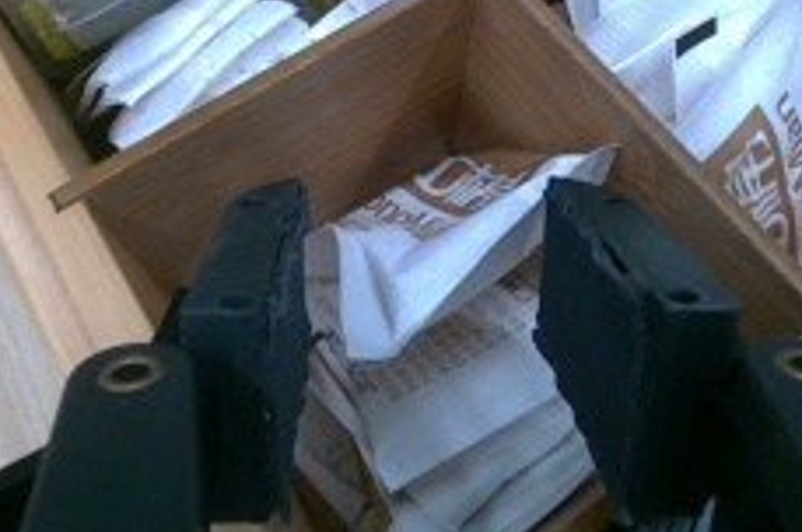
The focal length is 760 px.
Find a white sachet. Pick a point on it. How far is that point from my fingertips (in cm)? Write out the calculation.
Where the fingertips would meet: at (422, 229), depth ~ 11.2 cm
White sachet: at (418, 250), depth ~ 11.9 cm
Forward = object depth - fingertip depth = 11.9 - 11.2 = 0.7 cm
Right of the fingertips ~ 0.0 cm
Down from the fingertips ~ 0.4 cm
Total distance = sqrt(forward**2 + right**2 + down**2) = sqrt(0.7**2 + 0.0**2 + 0.4**2) = 0.8 cm
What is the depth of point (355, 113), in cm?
12.8
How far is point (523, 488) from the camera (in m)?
0.10
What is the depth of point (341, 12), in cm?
13.6
